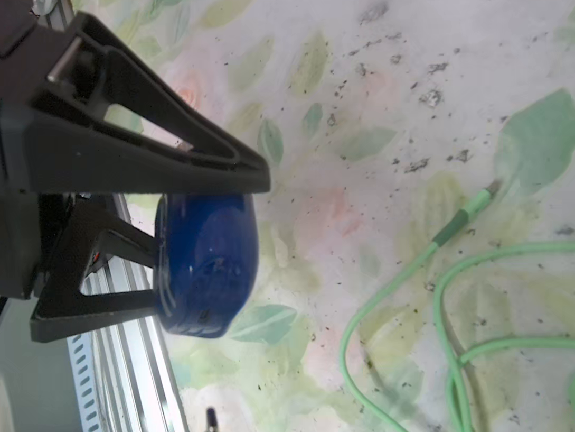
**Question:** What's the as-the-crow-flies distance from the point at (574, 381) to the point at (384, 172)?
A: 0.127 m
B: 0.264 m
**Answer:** A

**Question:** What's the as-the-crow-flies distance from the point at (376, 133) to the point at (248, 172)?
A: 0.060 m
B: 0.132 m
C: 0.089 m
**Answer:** B

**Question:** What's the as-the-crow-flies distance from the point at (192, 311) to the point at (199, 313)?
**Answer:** 0.003 m

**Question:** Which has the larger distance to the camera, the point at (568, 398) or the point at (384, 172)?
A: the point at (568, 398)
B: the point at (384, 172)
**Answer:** B

